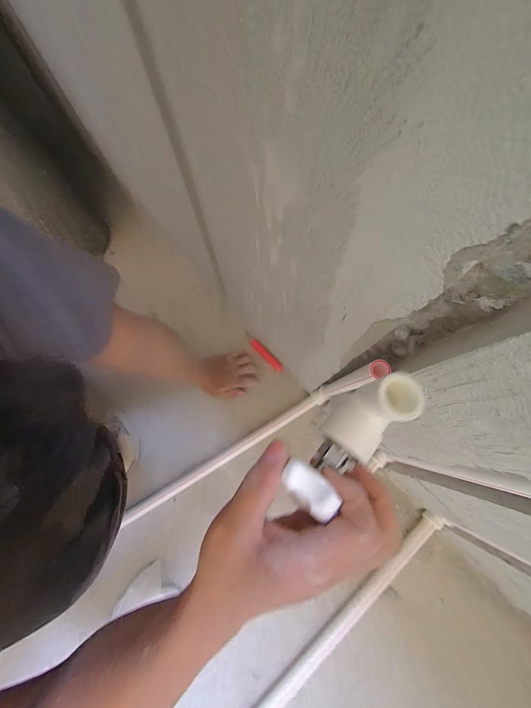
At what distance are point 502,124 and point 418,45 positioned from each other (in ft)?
0.146

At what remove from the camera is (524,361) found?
5.63 inches

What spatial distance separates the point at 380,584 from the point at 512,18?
0.675 m

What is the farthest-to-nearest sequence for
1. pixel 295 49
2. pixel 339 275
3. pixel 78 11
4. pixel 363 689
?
pixel 363 689, pixel 78 11, pixel 339 275, pixel 295 49

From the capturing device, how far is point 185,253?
2.789ft

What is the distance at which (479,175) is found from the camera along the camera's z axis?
10.8cm

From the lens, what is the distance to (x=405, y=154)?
12.2 centimetres

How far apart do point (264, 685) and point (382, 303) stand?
0.701 meters

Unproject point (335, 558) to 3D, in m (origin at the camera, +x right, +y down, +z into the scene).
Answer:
(0.040, 0.119, 0.139)

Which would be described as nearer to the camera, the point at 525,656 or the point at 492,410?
the point at 492,410

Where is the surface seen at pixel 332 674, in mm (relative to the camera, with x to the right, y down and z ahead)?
(127, 621, 458)

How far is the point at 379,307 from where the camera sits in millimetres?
209

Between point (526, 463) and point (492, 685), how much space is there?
0.565 meters

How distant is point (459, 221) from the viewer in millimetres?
124

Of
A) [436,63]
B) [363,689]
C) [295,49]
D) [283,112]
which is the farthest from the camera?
[363,689]

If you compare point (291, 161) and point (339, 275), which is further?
point (339, 275)

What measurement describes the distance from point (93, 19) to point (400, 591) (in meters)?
1.135

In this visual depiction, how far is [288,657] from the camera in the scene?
44.5cm

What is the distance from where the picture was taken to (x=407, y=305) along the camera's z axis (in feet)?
0.604

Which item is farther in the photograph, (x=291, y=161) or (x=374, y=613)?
(x=374, y=613)

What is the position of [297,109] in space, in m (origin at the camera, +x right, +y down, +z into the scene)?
(0.019, -0.147, 0.148)

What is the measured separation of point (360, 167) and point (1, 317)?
0.837 feet

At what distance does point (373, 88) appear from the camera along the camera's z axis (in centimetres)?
11.3
